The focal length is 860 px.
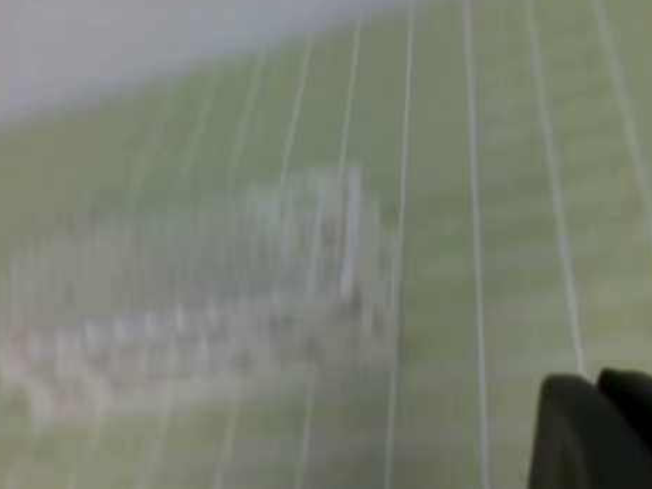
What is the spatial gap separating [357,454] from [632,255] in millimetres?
172

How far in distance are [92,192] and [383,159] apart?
9.88 inches

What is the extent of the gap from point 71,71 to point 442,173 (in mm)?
434

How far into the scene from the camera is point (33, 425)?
53.0cm

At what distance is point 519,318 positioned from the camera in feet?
1.480

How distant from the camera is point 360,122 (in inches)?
24.62

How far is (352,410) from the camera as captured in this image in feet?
1.475

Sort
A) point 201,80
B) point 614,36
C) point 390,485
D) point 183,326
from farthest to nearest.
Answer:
point 201,80, point 614,36, point 183,326, point 390,485

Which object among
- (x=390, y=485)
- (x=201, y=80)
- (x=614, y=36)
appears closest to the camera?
(x=390, y=485)

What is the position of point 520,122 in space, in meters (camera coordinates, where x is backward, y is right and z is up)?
(-0.557, 0.122, 0.077)

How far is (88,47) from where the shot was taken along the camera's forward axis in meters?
0.802

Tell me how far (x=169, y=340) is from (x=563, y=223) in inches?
8.90

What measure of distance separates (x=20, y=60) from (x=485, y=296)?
0.549 m

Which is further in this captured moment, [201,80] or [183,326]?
[201,80]

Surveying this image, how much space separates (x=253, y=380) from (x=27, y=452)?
0.510 ft

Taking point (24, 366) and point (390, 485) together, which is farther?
point (24, 366)

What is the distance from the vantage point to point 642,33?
0.574 meters

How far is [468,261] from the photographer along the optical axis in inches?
19.35

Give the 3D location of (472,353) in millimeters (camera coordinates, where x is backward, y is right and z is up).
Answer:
(-446, 74, -56)

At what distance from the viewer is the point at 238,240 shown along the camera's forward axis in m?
0.487

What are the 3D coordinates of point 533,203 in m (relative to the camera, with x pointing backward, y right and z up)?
(-0.504, 0.118, 0.023)

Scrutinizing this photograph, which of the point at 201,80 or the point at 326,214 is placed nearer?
the point at 326,214

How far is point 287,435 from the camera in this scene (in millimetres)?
454
